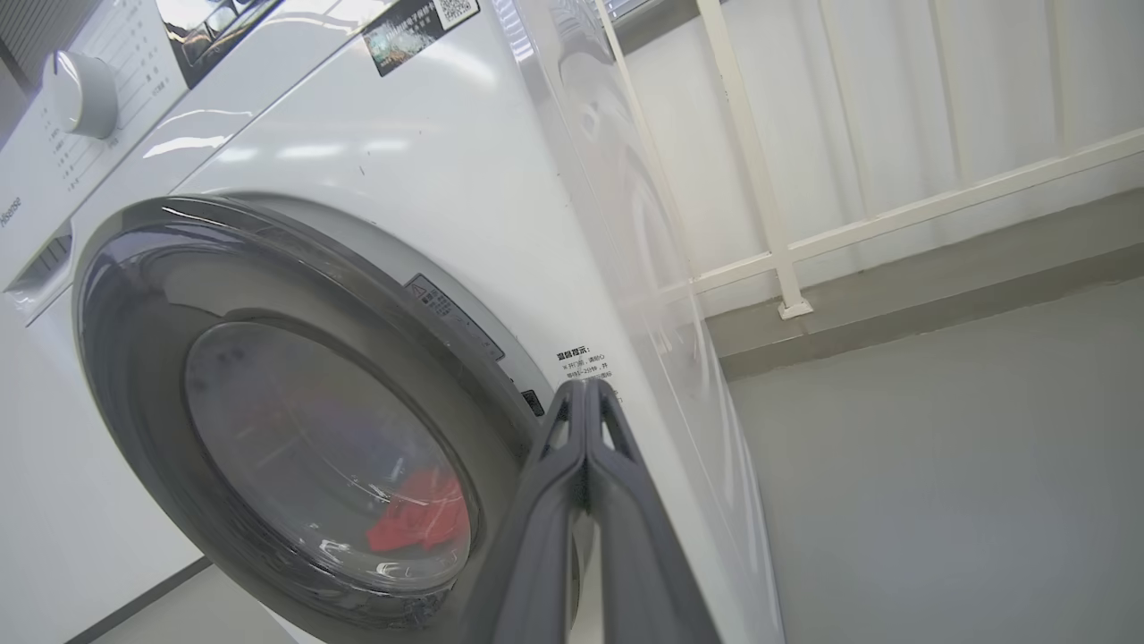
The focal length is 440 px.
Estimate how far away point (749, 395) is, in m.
1.03
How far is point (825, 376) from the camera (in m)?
0.97
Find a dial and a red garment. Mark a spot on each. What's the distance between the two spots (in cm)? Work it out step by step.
Dial: at (89, 110), depth ≈ 27.6 cm
Red garment: at (426, 512), depth ≈ 48.4 cm
Gap in the image plane ≈ 37.6 cm
Depth gap = 48.4 − 27.6 = 20.8 cm
Distance = √(gap in the image plane² + depth gap²) = √(37.6² + 20.8²) = 43.0 cm
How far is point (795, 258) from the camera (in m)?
1.08
